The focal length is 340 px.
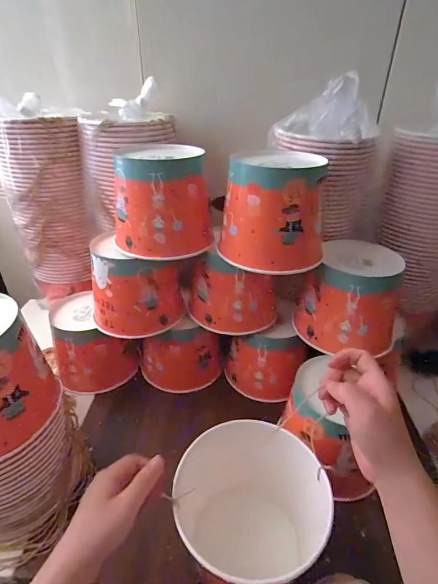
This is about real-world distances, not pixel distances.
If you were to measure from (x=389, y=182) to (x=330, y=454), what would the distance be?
48.1 cm

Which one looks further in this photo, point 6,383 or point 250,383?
point 250,383

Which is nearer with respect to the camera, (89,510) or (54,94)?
(89,510)

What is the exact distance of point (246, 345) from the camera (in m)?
0.61

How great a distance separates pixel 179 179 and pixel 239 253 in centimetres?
13.4

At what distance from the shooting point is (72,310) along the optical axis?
652mm

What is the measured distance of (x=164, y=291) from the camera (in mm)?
565

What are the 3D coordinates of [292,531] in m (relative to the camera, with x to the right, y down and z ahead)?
(0.095, 0.309, 0.443)

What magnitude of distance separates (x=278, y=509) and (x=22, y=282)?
953 mm

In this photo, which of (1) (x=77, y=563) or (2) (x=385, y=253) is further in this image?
(2) (x=385, y=253)

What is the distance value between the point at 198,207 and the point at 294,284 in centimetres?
19.9

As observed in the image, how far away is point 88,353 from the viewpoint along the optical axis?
623 millimetres

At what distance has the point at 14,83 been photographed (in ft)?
4.82

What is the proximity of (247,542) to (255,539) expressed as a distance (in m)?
0.01

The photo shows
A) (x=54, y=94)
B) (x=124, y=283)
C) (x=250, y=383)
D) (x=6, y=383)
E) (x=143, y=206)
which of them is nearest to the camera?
(x=6, y=383)

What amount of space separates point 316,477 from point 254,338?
0.793 feet

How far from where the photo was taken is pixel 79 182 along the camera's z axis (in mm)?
635

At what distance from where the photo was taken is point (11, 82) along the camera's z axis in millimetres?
1450

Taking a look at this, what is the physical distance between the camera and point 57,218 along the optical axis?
25.89 inches

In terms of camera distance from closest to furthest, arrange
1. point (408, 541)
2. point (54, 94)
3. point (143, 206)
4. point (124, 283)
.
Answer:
point (408, 541) → point (143, 206) → point (124, 283) → point (54, 94)

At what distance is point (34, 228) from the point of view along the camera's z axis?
657mm

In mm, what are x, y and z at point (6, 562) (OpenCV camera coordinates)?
(-256, 325, 415)

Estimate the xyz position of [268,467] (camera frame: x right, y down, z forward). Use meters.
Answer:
(0.066, 0.234, 0.459)
